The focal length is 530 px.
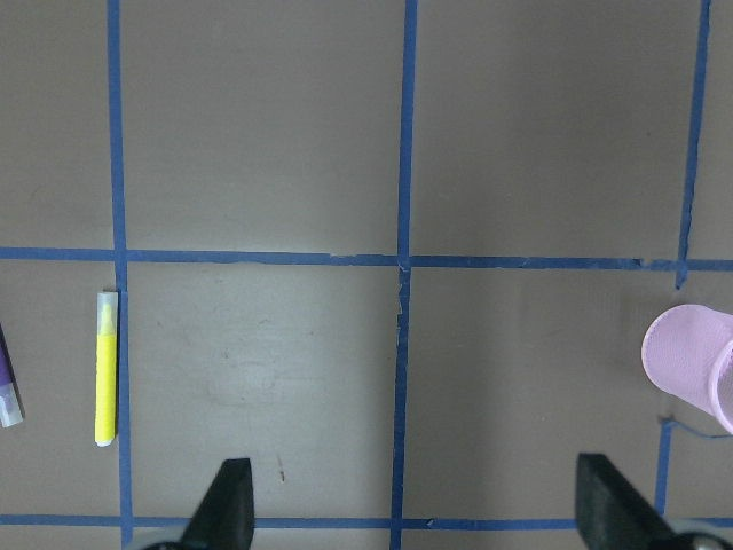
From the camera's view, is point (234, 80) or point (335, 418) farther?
point (335, 418)

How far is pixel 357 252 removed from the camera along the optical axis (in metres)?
0.454

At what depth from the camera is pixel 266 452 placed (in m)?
0.470

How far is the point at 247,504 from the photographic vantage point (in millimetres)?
139

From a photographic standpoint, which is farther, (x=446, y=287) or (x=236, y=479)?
(x=446, y=287)

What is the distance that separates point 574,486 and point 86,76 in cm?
54.9

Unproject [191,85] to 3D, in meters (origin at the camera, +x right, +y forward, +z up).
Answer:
(-0.146, 0.436, 0.157)

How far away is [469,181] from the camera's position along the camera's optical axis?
1.475 ft

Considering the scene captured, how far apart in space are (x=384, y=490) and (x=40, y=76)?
1.497 feet

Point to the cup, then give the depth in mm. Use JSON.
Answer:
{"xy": [692, 366], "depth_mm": 397}

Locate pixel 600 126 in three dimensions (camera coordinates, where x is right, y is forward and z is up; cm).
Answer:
(19.5, 44.7, 12.7)

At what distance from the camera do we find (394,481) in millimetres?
476

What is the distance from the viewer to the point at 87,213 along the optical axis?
444 mm

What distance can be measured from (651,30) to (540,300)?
9.54 inches

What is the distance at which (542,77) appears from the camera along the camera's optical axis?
44.2 cm

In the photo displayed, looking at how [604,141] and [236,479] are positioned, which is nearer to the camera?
[236,479]

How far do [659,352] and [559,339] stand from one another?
8.0 cm

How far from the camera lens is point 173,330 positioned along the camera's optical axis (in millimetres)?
457
